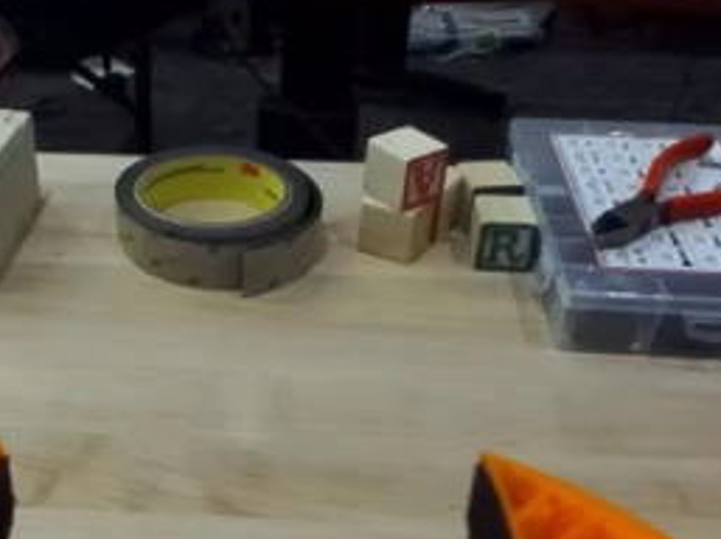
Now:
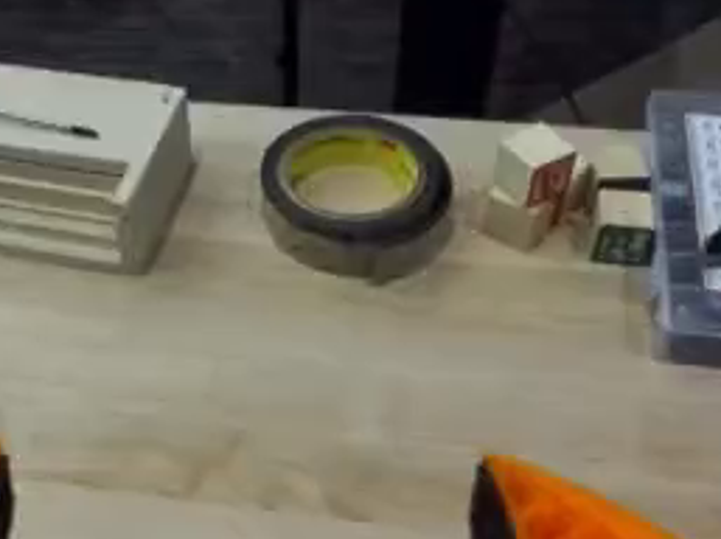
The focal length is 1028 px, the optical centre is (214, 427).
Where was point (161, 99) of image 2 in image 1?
[4, 120]
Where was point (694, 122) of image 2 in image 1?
[559, 139]
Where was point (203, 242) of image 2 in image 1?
[53, 265]
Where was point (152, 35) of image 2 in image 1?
hidden
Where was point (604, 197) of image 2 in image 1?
[481, 203]
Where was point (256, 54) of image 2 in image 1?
hidden
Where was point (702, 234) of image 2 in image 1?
[588, 222]
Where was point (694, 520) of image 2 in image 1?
[631, 495]
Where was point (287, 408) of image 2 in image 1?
[155, 411]
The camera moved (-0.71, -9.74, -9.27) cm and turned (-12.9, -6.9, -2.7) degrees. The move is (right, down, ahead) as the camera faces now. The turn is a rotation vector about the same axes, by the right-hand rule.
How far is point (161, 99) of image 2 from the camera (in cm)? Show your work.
In image 1: (4, 120)
Lens distortion: small
With the camera's turn undone = (4, 120) rotated by (12.9, 6.9, 2.7) degrees = (138, -155)
Disparity in y = -155 - 99 = -254 px
Pixels from centre = -155 - 427 = -582 px
Depth = (focal length * move down - pixels from centre * move ahead) / disparity = (1028 * (-9.74) - (-582) * (-9.27)) / (-254) = (-10012.72 - 5395.14) / (-254) = -15407.86 / (-254) = 60.7 cm
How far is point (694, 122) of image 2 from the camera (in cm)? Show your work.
In image 1: (559, 139)
Lens distortion: small
With the camera's turn undone = (559, 139) rotated by (12.9, 6.9, 2.7) degrees = (768, -134)
Disparity in y = -134 - 122 = -256 px
Pixels from centre = -134 - 427 = -561 px
Depth = (focal length * move down - pixels from centre * move ahead) / disparity = (1028 * (-9.74) - (-561) * (-9.27)) / (-256) = (-10012.72 - 5200.47) / (-256) = -15213.19 / (-256) = 59.4 cm
